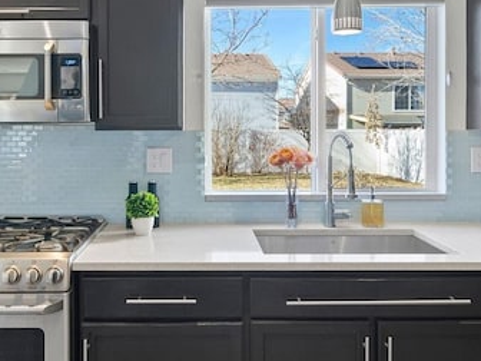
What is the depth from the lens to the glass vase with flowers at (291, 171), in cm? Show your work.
Edge pixels: (307, 150), (288, 225)
True span across the line of sight ~ 35.1 cm
Span in the image = sqrt((307 - 288)**2 + (225 - 150)**2) = 77 px
Focal length ~ 530 px
Distance from the camera = focal length * true span / span in the image = 530 * 35.1 / 77 = 241.6 cm
